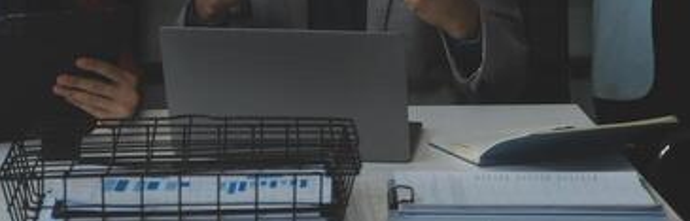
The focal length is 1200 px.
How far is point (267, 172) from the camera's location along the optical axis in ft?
4.17

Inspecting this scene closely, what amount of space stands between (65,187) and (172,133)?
0.68ft

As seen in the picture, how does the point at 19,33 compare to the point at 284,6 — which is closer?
the point at 19,33

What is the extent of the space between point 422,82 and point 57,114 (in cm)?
63

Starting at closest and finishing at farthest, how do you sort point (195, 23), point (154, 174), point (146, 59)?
point (154, 174) → point (195, 23) → point (146, 59)

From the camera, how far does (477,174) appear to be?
1.42 metres

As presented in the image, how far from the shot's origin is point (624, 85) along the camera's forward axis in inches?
89.2

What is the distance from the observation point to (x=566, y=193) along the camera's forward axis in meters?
1.31

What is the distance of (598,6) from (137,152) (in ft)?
4.10

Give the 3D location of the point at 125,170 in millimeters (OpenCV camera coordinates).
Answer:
(-233, 64, 1287)

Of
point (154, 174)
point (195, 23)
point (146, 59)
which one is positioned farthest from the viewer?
point (146, 59)

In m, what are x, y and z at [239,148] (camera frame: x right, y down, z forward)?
(-0.12, 0.04, 1.36)

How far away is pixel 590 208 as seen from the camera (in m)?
1.26

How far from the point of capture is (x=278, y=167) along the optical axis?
1.30m

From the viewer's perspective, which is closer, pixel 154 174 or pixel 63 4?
pixel 154 174

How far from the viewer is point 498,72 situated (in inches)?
72.0

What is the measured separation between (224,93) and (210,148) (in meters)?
0.11

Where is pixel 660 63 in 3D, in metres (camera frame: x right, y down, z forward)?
(0.59, -0.09, 2.23)

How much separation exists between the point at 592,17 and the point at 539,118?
0.92 meters

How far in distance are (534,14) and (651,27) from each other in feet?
1.45

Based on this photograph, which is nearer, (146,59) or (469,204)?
(469,204)

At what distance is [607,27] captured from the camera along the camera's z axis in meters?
2.30

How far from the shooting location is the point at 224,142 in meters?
1.38
